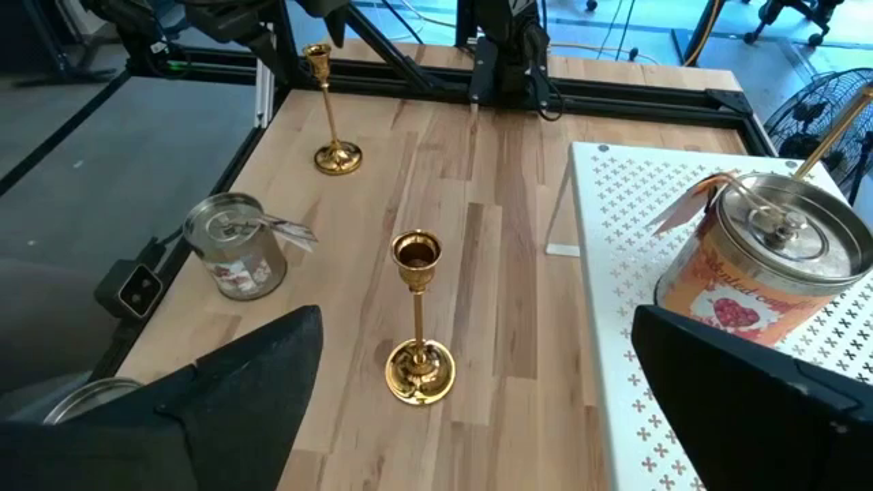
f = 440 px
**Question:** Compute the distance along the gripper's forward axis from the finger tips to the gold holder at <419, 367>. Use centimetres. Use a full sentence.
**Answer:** Projected onto the approach axis, the distance from the fingertips to the gold holder at <419, 367> comes to 25.6 cm.

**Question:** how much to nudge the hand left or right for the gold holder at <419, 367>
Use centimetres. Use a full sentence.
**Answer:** Measured left/right from the fingertips, the gold holder at <419, 367> sits 3.6 cm to the left.

